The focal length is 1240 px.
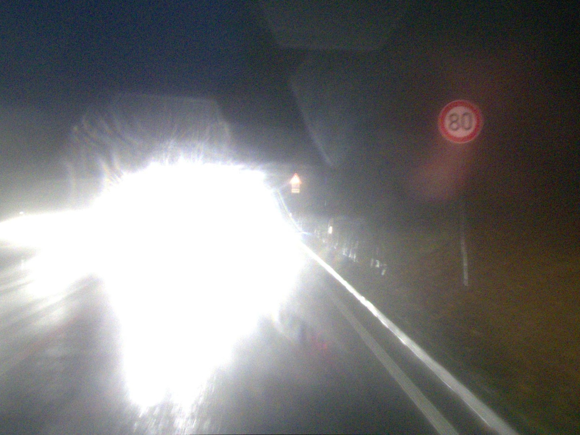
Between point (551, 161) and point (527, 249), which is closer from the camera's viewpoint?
point (527, 249)

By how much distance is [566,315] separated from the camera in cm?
1257

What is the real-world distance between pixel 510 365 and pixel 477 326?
2.99 meters

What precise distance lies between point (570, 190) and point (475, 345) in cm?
860

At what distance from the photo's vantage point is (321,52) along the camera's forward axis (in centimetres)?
4743

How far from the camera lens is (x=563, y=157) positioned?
2133 cm

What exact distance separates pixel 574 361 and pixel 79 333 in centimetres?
616

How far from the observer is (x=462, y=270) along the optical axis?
19.6 metres

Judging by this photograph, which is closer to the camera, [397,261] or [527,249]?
[527,249]

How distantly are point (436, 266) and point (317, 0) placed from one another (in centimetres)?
1596

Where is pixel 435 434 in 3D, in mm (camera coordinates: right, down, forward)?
(965, 1432, 8272)

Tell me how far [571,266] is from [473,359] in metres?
4.01

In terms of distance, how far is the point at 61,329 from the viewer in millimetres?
13846

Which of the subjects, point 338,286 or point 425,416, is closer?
point 425,416

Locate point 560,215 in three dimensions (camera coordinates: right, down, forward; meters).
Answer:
(4.06, -0.03, 18.69)

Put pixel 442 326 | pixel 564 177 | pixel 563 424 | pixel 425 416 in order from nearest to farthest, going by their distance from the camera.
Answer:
pixel 563 424
pixel 425 416
pixel 442 326
pixel 564 177

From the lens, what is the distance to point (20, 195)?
34.1 m

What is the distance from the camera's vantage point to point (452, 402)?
9244 mm

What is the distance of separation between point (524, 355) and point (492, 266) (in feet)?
22.7

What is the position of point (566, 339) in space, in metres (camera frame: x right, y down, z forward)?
(2.54, 1.11, 11.46)

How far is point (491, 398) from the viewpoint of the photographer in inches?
356

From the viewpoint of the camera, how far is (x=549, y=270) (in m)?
15.9

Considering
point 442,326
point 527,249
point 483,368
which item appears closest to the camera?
point 483,368
